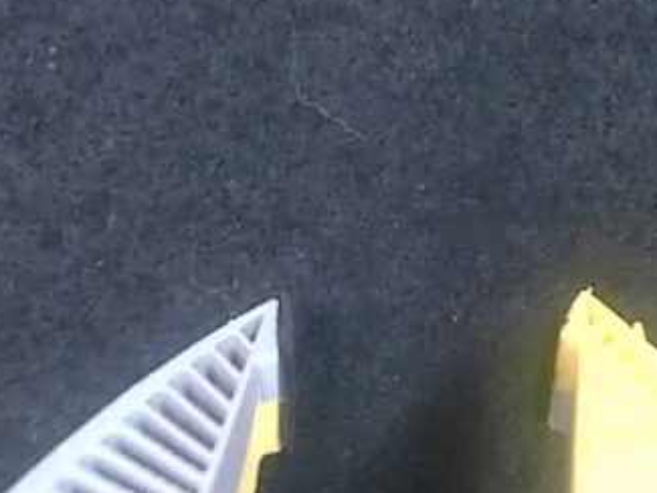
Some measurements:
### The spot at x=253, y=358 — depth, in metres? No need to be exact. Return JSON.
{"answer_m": 0.12}

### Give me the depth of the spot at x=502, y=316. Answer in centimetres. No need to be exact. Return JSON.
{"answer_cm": 15}

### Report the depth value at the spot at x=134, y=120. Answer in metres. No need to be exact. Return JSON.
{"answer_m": 0.14}

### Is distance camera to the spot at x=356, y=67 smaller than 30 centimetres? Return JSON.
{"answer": true}

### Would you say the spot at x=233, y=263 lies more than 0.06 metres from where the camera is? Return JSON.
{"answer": true}

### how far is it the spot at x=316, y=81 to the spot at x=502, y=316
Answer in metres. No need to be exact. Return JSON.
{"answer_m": 0.05}

